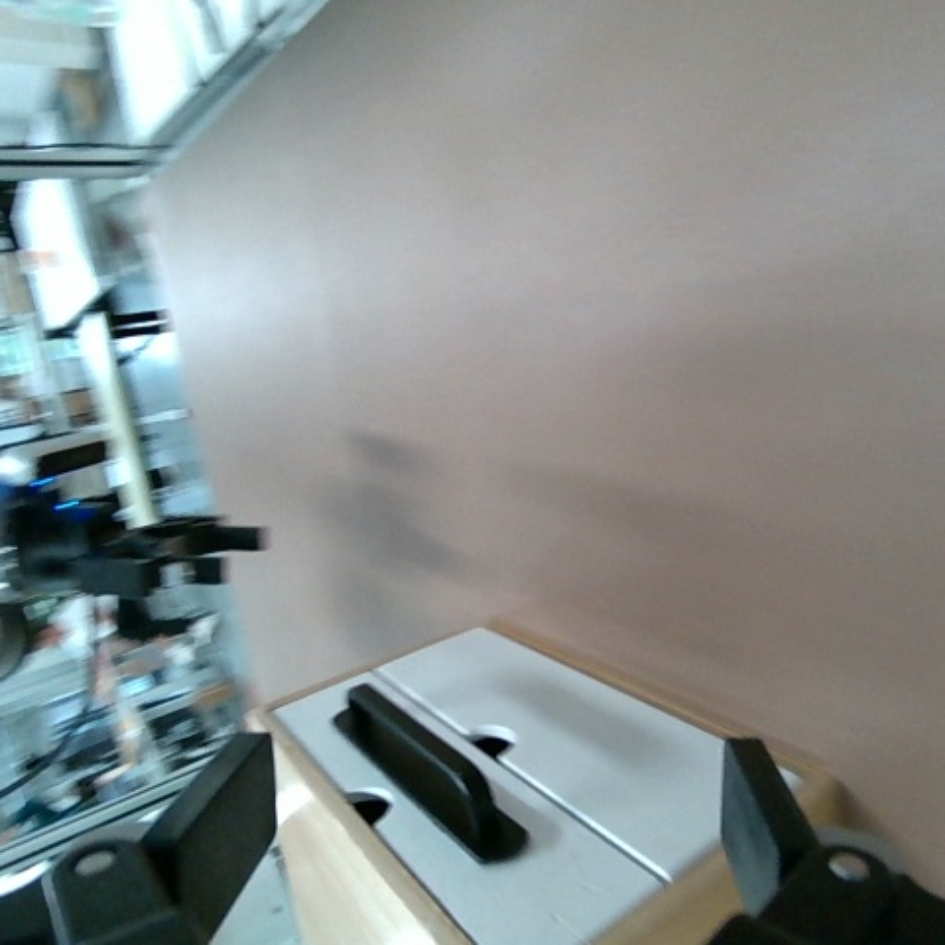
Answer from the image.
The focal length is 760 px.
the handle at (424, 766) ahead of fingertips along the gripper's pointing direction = 23 centimeters
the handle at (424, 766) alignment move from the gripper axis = 6 centimeters to the left, 13 centimeters down
